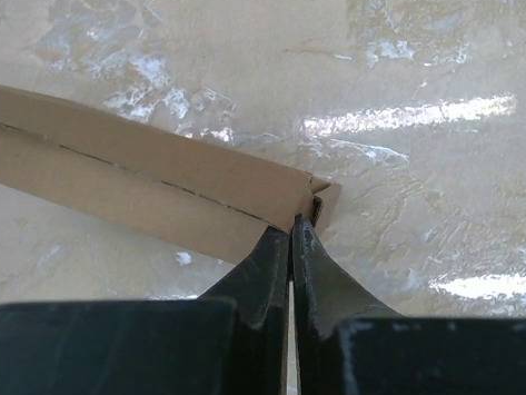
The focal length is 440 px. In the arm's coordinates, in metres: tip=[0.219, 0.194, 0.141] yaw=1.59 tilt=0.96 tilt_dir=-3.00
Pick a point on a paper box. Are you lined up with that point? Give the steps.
Paper box: pixel (97, 165)
Spot straight below the gripper: (329, 219)
Error right in the picture ~ -0.076 m
Error up in the picture ~ 0.023 m
Picture right, in the arm's axes = (cos(yaw), sin(yaw)) = (cos(1.59), sin(1.59)) = (-0.019, 1.000)
Picture up, in the arm's axes = (-sin(yaw), cos(yaw)) = (-1.000, -0.019)
Move = error right * picture right + error up * picture up = -0.076 * (-0.019, 1.000) + 0.023 * (-1.000, -0.019) = (-0.022, -0.076) m
New position = tip + move = (0.219, 0.194) + (-0.022, -0.076) = (0.197, 0.118) m
Length of the move = sqrt((-0.022)**2 + (-0.076)**2) = 0.079 m
Lined up (within 0.02 m)? 0.079 >= 0.02, so no
